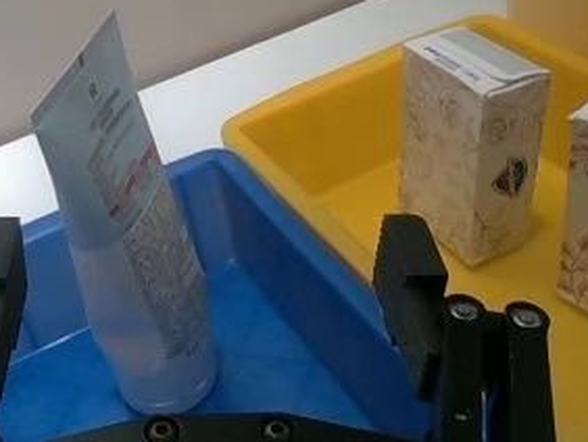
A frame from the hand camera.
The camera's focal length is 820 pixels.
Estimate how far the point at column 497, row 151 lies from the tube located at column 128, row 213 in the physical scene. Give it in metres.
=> 0.18 metres
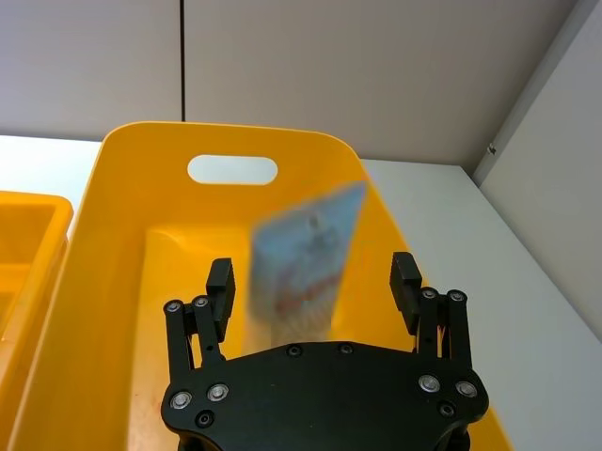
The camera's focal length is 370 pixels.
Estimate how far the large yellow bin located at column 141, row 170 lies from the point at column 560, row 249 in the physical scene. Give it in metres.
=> 0.43 metres
